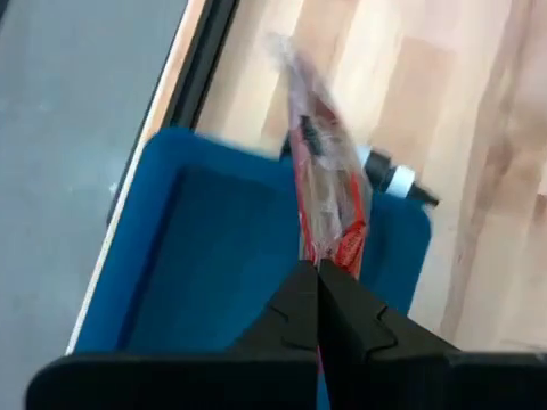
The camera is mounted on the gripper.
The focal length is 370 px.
Pick the nearer of point <234, 152> and point <9, 326>. Tell me briefly.
The nearer one is point <234, 152>.
whats closer to the camera point <253, 232> or point <315, 343>
Tell me briefly.
Going with point <315, 343>.
I'd like the distance from the camera to point <88, 150>. Measure in m. Tell me briefly.
I'd say 1.210 m.
By what amount is point <192, 44> deeper than point <156, 190>? Measure in m. Tell me briefly.
Looks like 0.043 m.
Can you estimate how far point <315, 343> is from point <253, 232>? Measure in m. Tell me briefly.
Roughly 0.235 m.
distance point <192, 44> and point <9, 326>
Measure in m. Tell me briefly.
Somewhere around 1.262 m.
